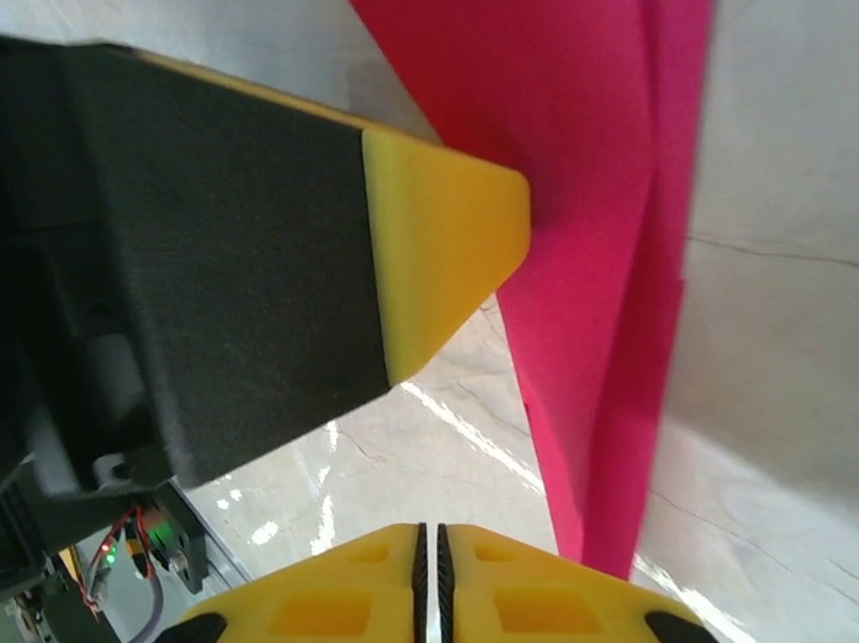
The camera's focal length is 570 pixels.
| lateral gap from the jaws to the paper at (x=575, y=204) (inches; use signs: + is right) | 1.0 |
| up-down alignment to the paper at (x=575, y=204), tool frame (inches; positive means down) | -1.9 |
| the paper at (x=575, y=204) approach depth from the gripper tips (inches) | 1.3 |
